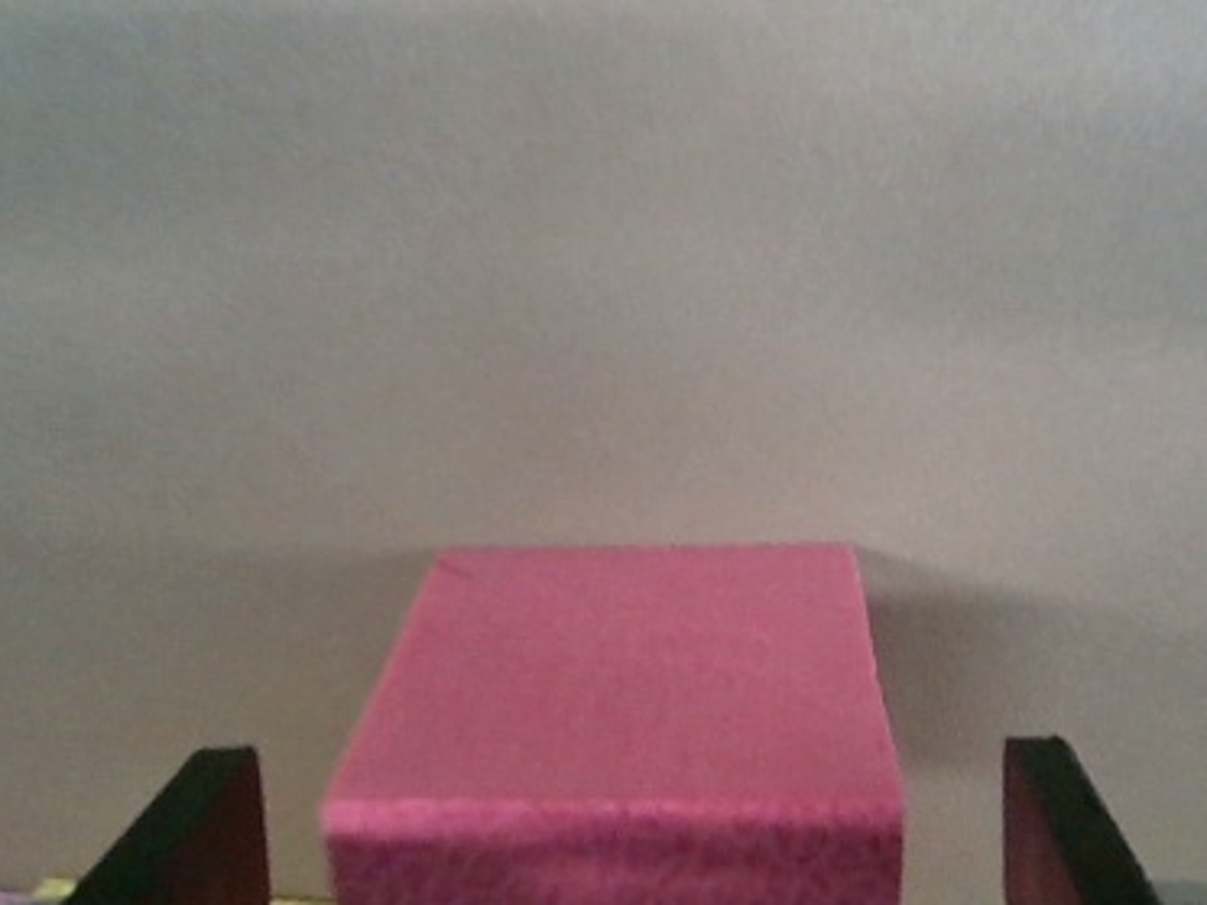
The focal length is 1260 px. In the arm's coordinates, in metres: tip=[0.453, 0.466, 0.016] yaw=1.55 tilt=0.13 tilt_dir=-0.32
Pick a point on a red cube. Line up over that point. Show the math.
Red cube: at (618, 848)
Spot straight below the gripper: (639, 757)
Error right in the picture ≈ 0.003 m
Error up in the picture ≈ 0.018 m, after correcting for the viewing angle (in raw pixels, the point is below the landing spot)
Picture right, in the arm's axes = (cos(yaw), sin(yaw)) = (cos(1.55), sin(1.55)) = (0.021, 1.000)
Picture up, in the arm's axes = (-sin(yaw), cos(yaw)) = (-1.000, 0.021)
Move = error right × picture right + error up × picture up = 0.003 × (0.021, 1.000) + 0.018 × (-1.000, 0.021) = (-0.018, 0.003) m
Goal = tip + move = (0.453, 0.466) + (-0.018, 0.003) = (0.435, 0.469) m
Distance to move = √((-0.018)² + 0.003²) = 0.018 m
Lined up to begin with (within 0.02 m)? 0.018 < 0.02, so yes
